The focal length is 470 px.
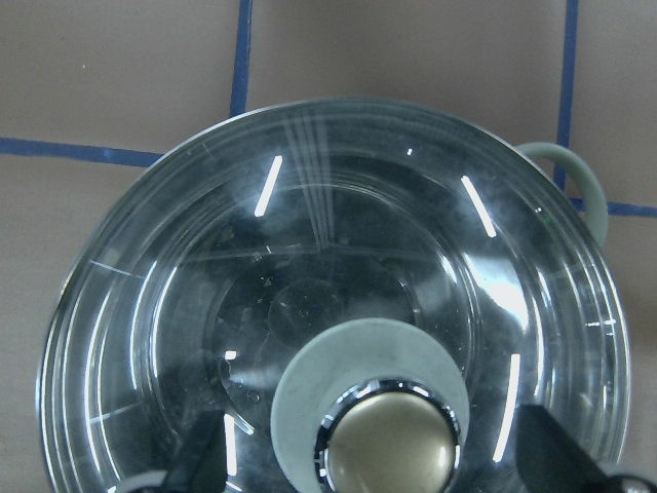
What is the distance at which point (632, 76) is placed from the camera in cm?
36.2

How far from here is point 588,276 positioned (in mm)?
205

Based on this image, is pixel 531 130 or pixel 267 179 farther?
pixel 531 130

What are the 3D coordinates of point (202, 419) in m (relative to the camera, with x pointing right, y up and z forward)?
(-0.038, -0.050, 0.137)

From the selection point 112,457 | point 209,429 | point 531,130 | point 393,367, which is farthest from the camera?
point 531,130

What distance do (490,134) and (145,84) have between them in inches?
8.74

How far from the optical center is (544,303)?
0.217 meters

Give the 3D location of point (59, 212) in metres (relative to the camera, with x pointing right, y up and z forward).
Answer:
(-0.173, 0.021, 0.299)

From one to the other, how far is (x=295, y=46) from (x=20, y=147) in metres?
0.186

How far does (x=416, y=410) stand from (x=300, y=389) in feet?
0.129

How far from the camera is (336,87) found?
0.324 m

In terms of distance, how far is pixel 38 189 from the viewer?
11.66 inches

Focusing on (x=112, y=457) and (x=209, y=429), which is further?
(x=112, y=457)

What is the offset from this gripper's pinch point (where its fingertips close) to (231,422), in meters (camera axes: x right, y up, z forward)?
(-0.062, -0.029, 0.074)

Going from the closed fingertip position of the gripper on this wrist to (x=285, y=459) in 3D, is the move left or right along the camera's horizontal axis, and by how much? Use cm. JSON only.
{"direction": "left", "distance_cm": 2.7}

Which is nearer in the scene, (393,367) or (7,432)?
(393,367)

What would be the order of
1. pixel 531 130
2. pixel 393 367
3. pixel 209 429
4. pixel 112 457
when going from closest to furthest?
pixel 209 429
pixel 393 367
pixel 112 457
pixel 531 130

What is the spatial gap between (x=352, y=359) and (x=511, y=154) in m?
0.111

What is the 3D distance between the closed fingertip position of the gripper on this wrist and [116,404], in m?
0.107

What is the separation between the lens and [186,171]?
7.50 inches

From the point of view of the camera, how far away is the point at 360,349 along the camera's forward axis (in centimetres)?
15.5

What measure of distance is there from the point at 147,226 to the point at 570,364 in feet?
0.631

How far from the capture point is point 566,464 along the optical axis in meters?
0.113

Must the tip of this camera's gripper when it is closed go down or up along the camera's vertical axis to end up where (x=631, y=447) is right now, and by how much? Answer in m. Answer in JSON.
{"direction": "down", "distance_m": 0.101}

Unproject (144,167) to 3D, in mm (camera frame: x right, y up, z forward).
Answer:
(-122, 50, 306)

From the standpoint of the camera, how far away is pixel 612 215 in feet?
1.196

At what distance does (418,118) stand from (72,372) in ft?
0.557
